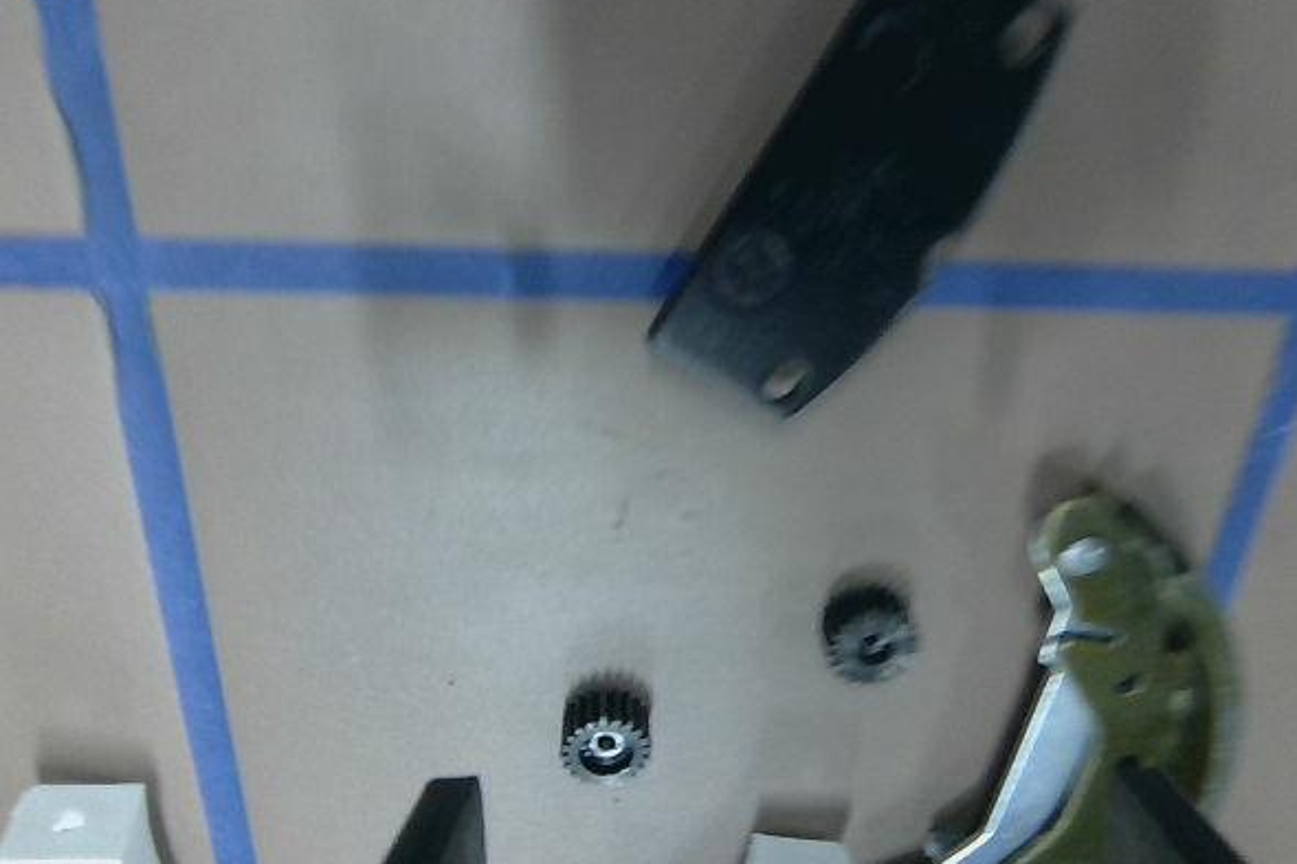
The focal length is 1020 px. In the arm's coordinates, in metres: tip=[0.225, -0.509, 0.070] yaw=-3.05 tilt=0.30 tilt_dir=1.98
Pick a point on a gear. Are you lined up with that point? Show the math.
Gear: at (603, 720)
Spot straight below the gripper: (731, 551)
Gap right in the picture ~ -0.032 m
Gap up in the picture ~ -0.040 m
Picture right, in the arm's axes = (cos(yaw), sin(yaw)) = (cos(-3.05), sin(-3.05)) = (-0.996, -0.091)
Picture up, in the arm's axes = (-sin(yaw), cos(yaw)) = (0.091, -0.996)
Move = gap right * picture right + gap up * picture up = -0.032 * (-0.996, -0.091) + (-0.040) * (0.091, -0.996) = (0.028, 0.043) m
Goal = tip + move = (0.225, -0.509) + (0.028, 0.043) = (0.253, -0.466) m
Length of the move = sqrt(0.028**2 + 0.043**2) = 0.051 m
Lined up (within 0.02 m)? 0.051 >= 0.02, so no
